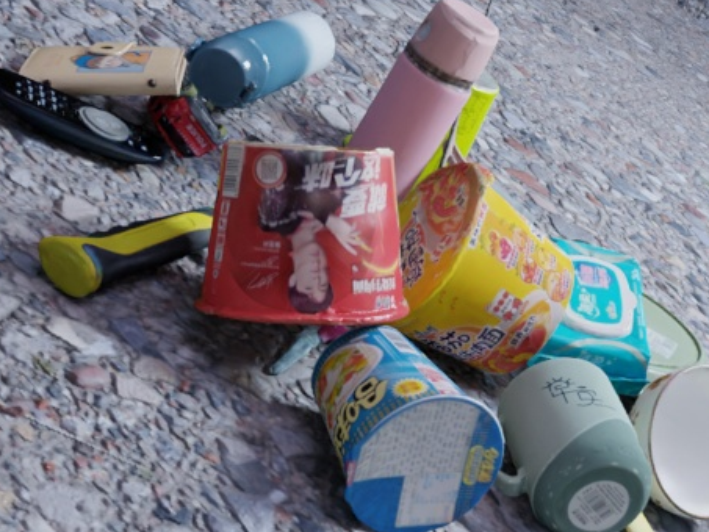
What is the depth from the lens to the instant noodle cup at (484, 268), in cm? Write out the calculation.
Edges: (483, 166), (483, 372)
Real span across the view ≈ 15.2 cm
Span in the image = 372 - 166 = 206 px
Focal length ≈ 1440 px
Distance = focal length * real span / span in the image = 1440 * 15.2 / 206 = 106.3 cm
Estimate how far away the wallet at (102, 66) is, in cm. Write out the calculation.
Edges: (19, 69), (184, 73)
Real span across the view ≈ 12.5 cm
Span in the image = sqrt((184 - 19)^2 + (73 - 69)^2) = 165 px
Distance = focal length * real span / span in the image = 1440 * 12.5 / 165 = 109.1 cm
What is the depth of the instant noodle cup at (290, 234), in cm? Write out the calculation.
Edges: (196, 305), (408, 305)
Real span across the view ≈ 13.5 cm
Span in the image = 408 - 196 = 212 px
Distance = focal length * real span / span in the image = 1440 * 13.5 / 212 = 91.7 cm
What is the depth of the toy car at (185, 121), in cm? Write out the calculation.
Edges: (151, 125), (220, 126)
Real span across the view ≈ 5.4 cm
Span in the image = sqrt((220 - 151)^2 + (126 - 125)^2) = 69 px
Distance = focal length * real span / span in the image = 1440 * 5.4 / 69 = 112.7 cm
